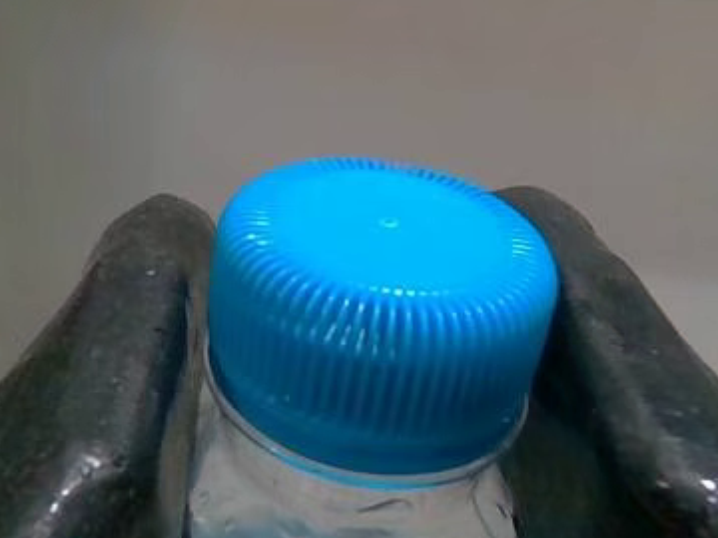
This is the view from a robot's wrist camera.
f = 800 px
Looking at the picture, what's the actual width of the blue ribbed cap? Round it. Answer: approximately 0.03 meters
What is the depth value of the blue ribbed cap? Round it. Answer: approximately 0.06 meters
